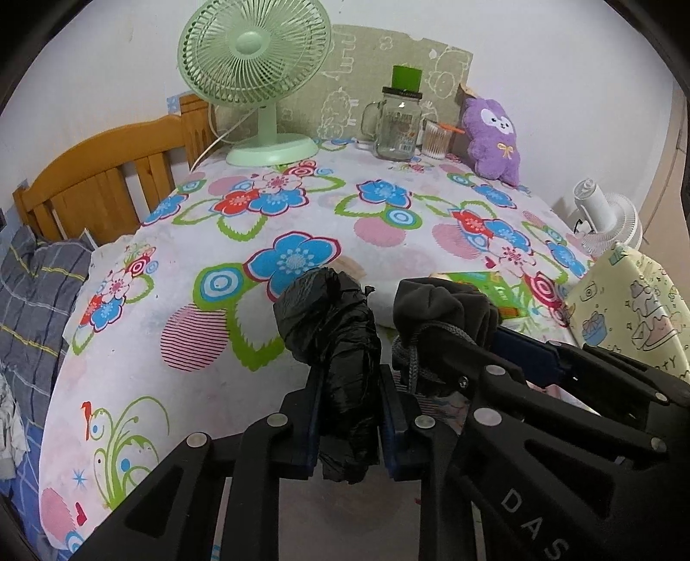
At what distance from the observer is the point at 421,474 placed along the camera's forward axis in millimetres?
63

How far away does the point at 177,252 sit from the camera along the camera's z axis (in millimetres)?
225

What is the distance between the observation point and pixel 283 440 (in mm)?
71

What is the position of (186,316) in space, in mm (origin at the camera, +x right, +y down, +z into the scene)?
(-123, 11, 176)

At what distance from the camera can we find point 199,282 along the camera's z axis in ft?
0.66

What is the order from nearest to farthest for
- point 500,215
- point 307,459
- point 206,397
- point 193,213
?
point 307,459 → point 206,397 → point 193,213 → point 500,215

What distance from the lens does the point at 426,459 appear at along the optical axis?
0.06 meters

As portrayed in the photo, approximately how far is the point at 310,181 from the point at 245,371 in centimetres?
28.1

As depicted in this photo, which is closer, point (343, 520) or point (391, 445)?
point (391, 445)

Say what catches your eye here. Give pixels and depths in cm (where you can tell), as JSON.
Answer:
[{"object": "pouch", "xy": [440, 302], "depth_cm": 11.0}, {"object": "glass jar", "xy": [399, 125]}, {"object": "purple plush", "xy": [494, 138], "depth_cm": 41.0}, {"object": "green fan", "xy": [259, 86], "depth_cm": 26.0}, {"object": "flowered tablecloth", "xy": [302, 207], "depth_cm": 28.9}, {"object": "wooden headboard", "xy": [99, 181]}]

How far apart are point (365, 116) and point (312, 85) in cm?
13.7

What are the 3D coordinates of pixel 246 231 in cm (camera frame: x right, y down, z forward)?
(-10.3, -7.1, 25.2)

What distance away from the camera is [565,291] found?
0.24m

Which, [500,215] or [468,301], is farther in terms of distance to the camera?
[500,215]

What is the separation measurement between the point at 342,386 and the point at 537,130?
32.19 inches

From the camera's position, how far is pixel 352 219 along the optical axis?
27.9 centimetres

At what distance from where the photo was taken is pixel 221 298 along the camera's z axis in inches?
7.50

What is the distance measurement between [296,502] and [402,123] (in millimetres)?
509
